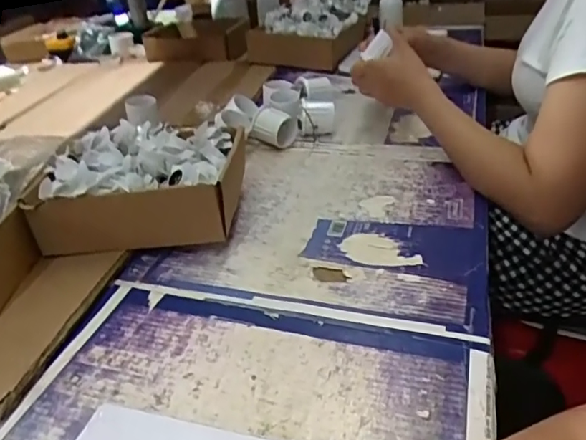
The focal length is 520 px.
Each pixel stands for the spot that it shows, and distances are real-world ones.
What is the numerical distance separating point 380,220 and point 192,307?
0.807ft

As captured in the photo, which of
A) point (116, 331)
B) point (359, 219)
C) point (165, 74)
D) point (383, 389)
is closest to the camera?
point (383, 389)

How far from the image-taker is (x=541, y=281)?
0.75m

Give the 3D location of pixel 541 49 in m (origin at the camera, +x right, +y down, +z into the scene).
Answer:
(0.334, -0.228, 0.702)

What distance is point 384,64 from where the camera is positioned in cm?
72.2

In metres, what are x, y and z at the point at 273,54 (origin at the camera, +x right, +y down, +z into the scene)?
(-0.041, -0.347, 1.093)

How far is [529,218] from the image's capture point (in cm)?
69.7

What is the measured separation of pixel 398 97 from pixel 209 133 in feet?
1.00

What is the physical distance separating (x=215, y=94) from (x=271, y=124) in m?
0.51

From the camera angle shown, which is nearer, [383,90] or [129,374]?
[129,374]

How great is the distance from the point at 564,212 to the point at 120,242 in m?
0.55

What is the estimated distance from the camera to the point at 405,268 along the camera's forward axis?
53.6 cm

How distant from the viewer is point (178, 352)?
455 mm

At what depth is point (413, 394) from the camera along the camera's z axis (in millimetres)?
405

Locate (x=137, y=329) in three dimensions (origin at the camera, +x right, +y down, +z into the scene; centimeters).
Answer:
(-14.3, 10.1, 48.2)

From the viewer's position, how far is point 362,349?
444mm

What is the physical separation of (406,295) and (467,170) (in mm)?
259

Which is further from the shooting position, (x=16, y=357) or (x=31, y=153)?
(x=31, y=153)

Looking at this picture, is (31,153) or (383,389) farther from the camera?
(31,153)

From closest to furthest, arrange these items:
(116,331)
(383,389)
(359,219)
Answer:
1. (383,389)
2. (116,331)
3. (359,219)

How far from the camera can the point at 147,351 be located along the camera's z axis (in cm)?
45.8

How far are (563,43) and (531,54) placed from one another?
0.13 metres

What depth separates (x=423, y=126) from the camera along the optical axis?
0.78 metres
